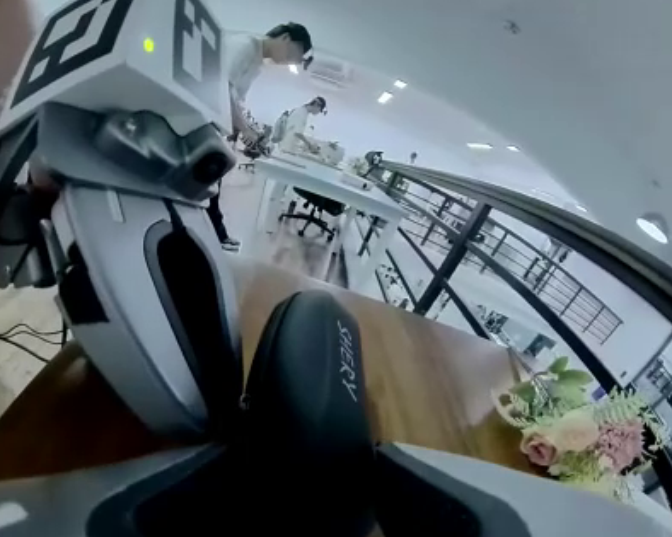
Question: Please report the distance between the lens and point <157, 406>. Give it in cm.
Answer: Approximately 6.4 centimetres.

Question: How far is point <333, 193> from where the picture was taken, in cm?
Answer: Approximately 124.2 centimetres.

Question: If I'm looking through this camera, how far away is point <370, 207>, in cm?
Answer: Approximately 127.1 centimetres.

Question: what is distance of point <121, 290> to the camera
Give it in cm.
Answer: Approximately 6.2 centimetres.

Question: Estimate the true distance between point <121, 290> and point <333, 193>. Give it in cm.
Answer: Approximately 123.6 centimetres.

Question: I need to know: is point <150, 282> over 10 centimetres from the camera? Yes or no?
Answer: No.

